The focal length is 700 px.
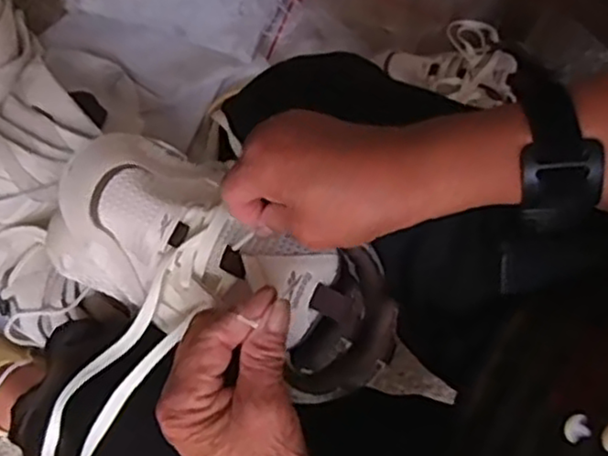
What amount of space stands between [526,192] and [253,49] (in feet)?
2.175

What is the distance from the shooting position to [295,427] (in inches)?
13.39

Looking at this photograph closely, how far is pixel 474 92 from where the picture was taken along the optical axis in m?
0.760

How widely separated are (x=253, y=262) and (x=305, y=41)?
0.594 m

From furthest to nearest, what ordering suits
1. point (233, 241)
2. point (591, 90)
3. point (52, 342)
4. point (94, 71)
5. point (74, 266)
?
point (94, 71) → point (52, 342) → point (74, 266) → point (233, 241) → point (591, 90)

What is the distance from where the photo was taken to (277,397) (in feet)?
1.110

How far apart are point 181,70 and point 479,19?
15.52 inches

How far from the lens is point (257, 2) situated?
93.3 centimetres

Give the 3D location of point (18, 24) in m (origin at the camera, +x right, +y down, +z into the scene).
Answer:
(-0.363, -0.259, 0.888)

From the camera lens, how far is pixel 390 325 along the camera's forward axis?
418 millimetres

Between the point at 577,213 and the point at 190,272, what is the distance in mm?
218

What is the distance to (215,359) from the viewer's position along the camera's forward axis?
0.345 meters

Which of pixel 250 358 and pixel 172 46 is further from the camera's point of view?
pixel 172 46

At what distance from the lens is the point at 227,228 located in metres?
0.415

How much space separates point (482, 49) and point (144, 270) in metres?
0.519

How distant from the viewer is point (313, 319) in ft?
1.323

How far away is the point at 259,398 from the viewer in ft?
1.101

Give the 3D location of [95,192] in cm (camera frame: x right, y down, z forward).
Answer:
(-12.6, -2.1, 42.3)

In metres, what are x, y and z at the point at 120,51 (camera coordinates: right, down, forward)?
(-0.248, -0.238, 0.941)

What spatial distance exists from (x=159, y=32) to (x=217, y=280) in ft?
2.041

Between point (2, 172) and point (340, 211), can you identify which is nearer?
point (340, 211)

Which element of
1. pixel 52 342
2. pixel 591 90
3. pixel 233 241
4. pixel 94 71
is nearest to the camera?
pixel 591 90
